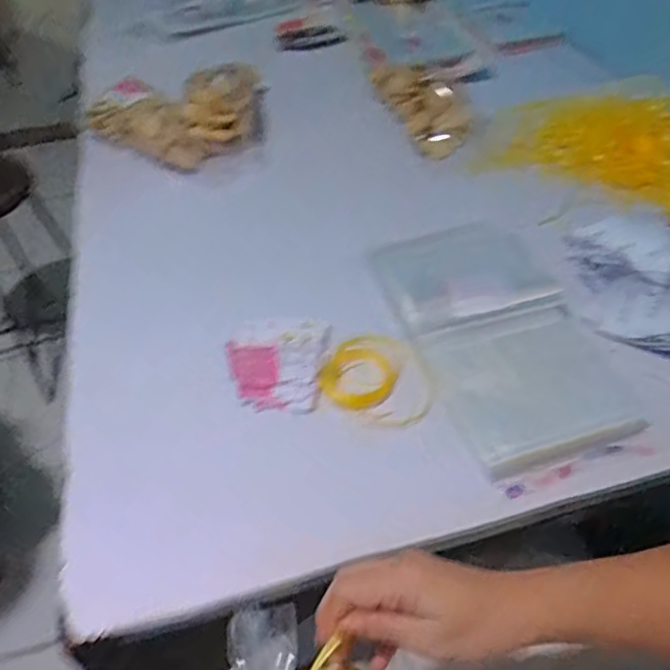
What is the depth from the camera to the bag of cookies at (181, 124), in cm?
88.7
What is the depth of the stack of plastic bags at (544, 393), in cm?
55.5
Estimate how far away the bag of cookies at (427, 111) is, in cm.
86.6
